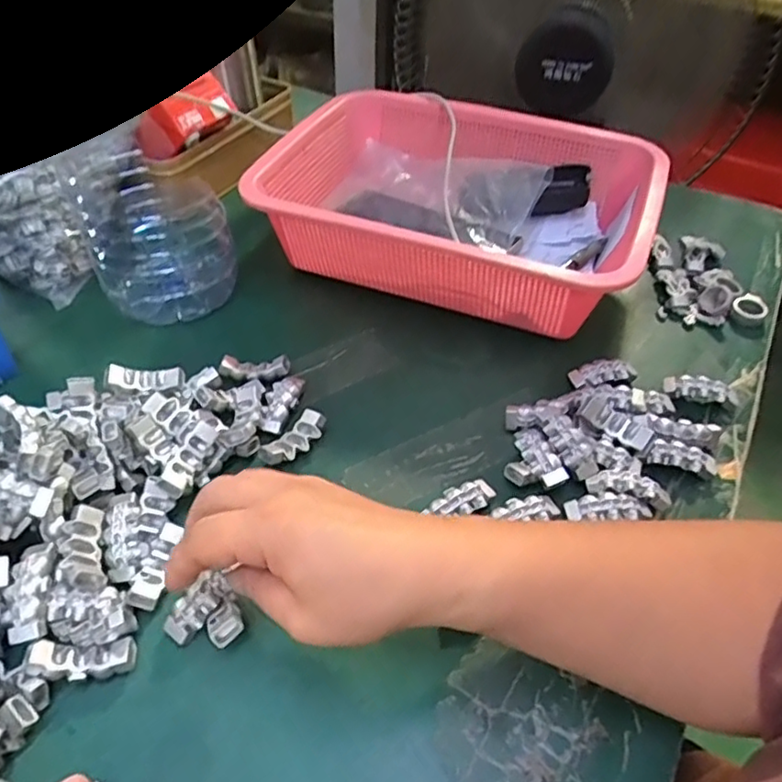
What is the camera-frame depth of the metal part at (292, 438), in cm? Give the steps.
Edges: (265, 464), (324, 415)
Actual span across the view ≈ 4.8 cm
Apparent span = sqrt((324 - 265)^2 + (464 - 415)^2) = 77 px
Focal length ≈ 630 px
Depth = focal length * actual span / apparent span = 630 * 4.8 / 77 = 39.3 cm
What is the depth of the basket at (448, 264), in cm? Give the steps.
Edges: (250, 167), (646, 264)
Actual span across the view ≈ 34.2 cm
Apparent span = sqrt((646 - 250)^2 + (264 - 167)^2) = 408 px
Depth = focal length * actual span / apparent span = 630 * 34.2 / 408 = 52.8 cm
